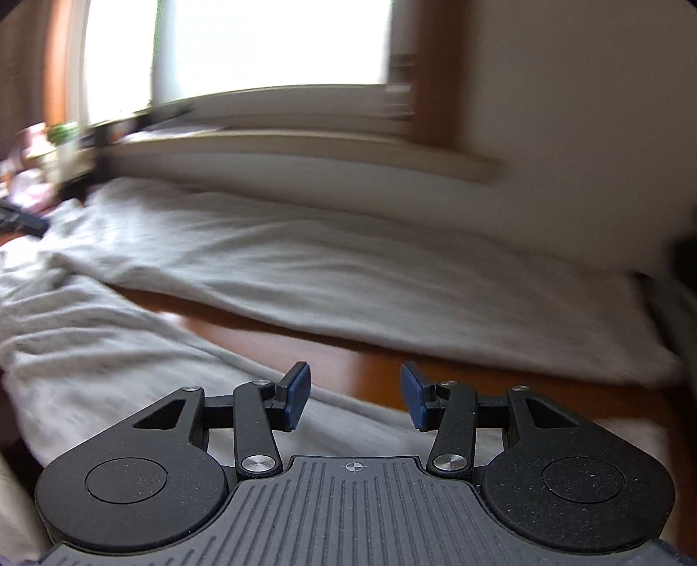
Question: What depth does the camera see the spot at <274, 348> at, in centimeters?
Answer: 21.8 centimeters

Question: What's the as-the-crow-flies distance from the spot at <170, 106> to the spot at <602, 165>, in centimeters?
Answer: 81.2 centimeters

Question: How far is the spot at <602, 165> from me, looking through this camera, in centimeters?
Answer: 27.0 centimeters

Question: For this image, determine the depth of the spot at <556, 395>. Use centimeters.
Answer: 19.7 centimeters

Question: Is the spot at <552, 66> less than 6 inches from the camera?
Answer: No

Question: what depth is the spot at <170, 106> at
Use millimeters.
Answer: 580 millimeters

